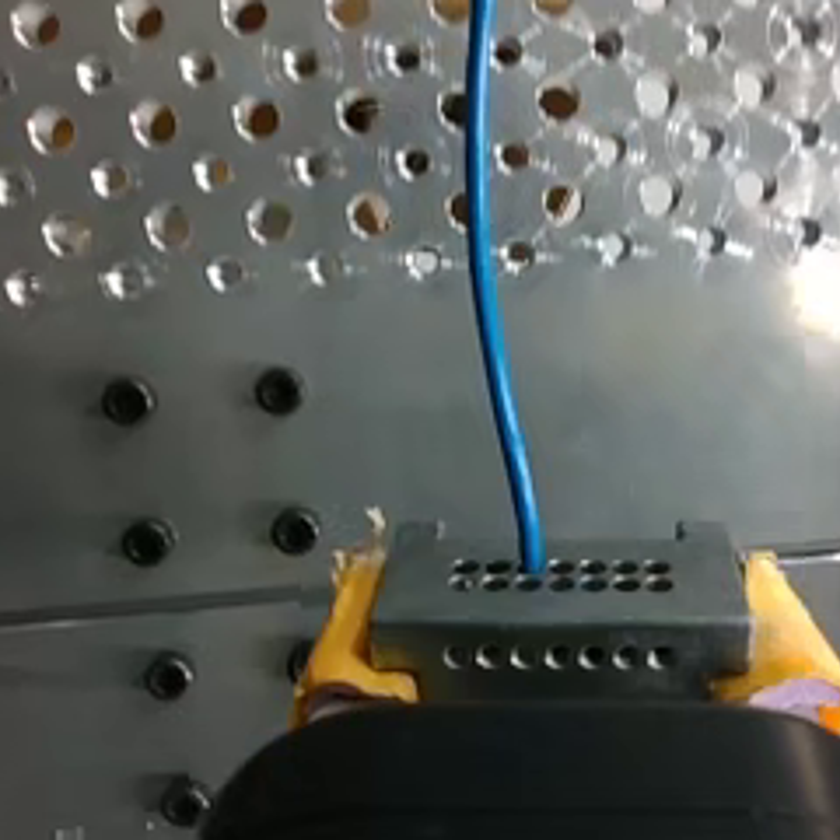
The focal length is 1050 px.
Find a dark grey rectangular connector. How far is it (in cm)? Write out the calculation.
Pixel: (624, 624)
Edges: (376, 612), (747, 612)
Apparent size = 747 - 376 = 371 px
True size ≈ 3.9 cm
Depth = focal length · true size / apparent size = 1050 · 3.9 / 371 = 11.0 cm
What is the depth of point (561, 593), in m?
0.12
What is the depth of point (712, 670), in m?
0.11
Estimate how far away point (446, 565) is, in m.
0.12
